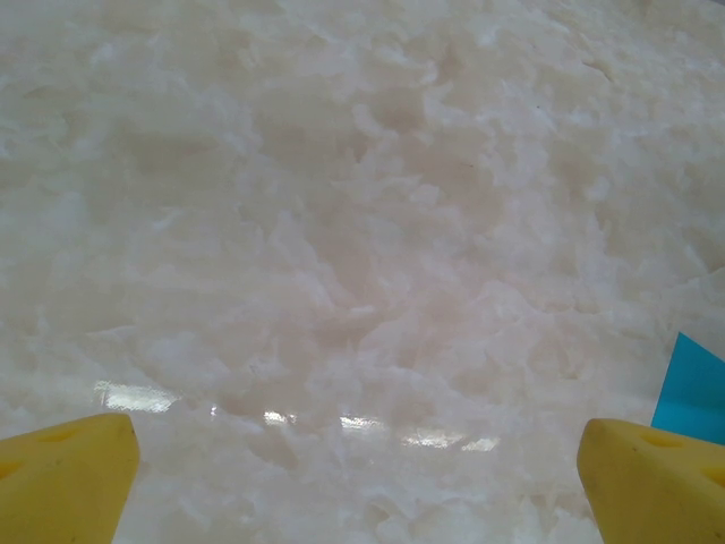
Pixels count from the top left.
- The spot at (691, 511) or the spot at (40, 217), farther from camera?
Options: the spot at (40, 217) | the spot at (691, 511)
- the spot at (40, 217)
- How far away from the viewer does the spot at (181, 221) sit?
Options: 24.2 cm | 48.0 cm | 189.9 cm | 95.5 cm
- 24.2 cm
- Given 50 cm, is the spot at (199, 475) nearer the camera than that?
Options: No | Yes
- Yes
- Camera distance of the spot at (428, 433)?
Options: 16.3 cm | 24.8 cm
- 24.8 cm
- What distance separates the spot at (324, 166) from the camera?
Options: 49.9 cm | 92.6 cm | 26.9 cm | 14.5 cm
- 26.9 cm
- Find the distance between the spot at (240, 282) and the camera.
Options: 24.2 cm | 14.8 cm | 39.6 cm
- 24.2 cm
